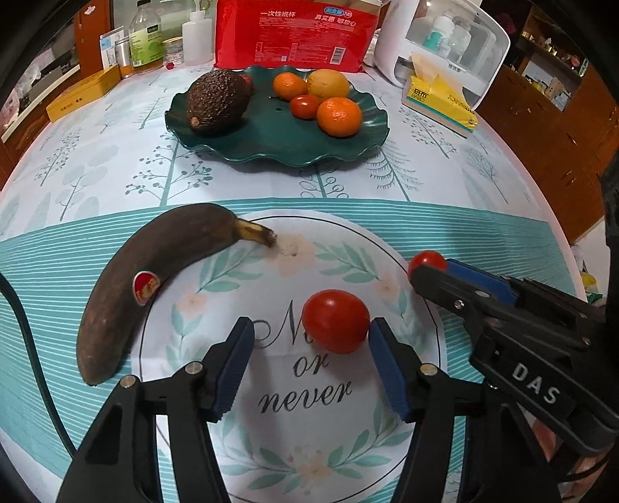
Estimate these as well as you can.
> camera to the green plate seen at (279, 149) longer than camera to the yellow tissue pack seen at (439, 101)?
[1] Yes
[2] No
2
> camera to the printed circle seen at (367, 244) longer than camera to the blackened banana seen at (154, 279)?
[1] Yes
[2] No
1
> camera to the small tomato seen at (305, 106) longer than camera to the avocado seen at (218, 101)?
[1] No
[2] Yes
2
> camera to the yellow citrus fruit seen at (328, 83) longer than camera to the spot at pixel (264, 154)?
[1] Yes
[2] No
1
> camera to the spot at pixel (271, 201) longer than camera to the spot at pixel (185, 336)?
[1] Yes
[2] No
1
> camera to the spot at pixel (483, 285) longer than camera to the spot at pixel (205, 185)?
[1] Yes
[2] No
2
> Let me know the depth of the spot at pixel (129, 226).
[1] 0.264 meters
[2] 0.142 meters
2
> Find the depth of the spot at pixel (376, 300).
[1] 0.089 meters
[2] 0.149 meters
2
